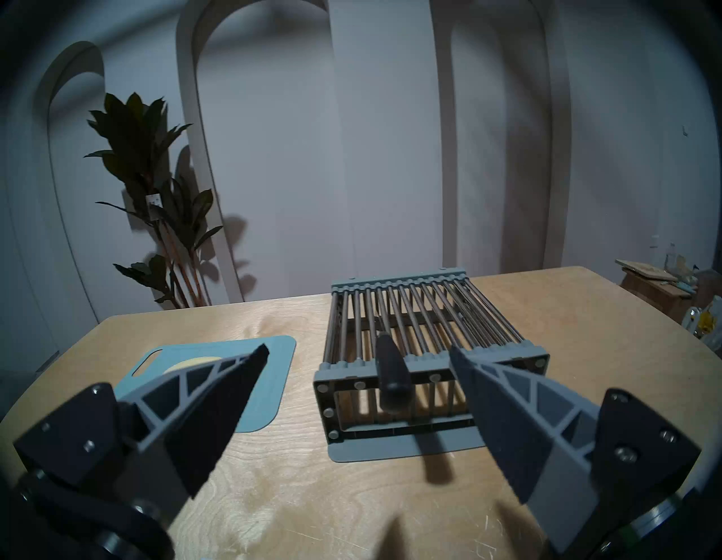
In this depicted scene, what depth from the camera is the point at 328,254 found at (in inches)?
69.24

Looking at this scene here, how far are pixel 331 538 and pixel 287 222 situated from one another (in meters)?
1.643

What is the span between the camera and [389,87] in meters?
1.253

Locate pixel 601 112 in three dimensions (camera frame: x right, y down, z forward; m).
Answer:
(1.455, -0.998, 1.280)

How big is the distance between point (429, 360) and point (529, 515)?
15.3cm

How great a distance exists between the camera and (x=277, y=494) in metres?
0.224

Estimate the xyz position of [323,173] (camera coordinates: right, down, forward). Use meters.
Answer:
(-0.199, -0.621, 1.574)

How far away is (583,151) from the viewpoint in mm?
1368

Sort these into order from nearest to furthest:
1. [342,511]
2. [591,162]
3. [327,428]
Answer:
1. [342,511]
2. [327,428]
3. [591,162]

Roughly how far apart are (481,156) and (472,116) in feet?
0.779

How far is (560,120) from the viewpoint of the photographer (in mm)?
1405

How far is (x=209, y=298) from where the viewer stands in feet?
5.350

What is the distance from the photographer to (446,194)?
1644 mm

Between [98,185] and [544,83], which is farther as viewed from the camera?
[98,185]

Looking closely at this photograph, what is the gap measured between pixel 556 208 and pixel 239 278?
82.76 inches

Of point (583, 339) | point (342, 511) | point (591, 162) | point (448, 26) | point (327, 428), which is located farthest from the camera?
point (591, 162)

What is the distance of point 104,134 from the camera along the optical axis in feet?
3.171

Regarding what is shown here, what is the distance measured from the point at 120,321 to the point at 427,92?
154.0cm

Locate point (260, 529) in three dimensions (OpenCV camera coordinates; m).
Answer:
(-0.081, 0.208, 0.193)

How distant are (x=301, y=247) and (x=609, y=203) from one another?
1.989 m

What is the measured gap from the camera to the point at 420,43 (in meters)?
1.177

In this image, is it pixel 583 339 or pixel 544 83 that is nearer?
pixel 583 339

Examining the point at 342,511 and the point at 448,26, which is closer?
the point at 342,511
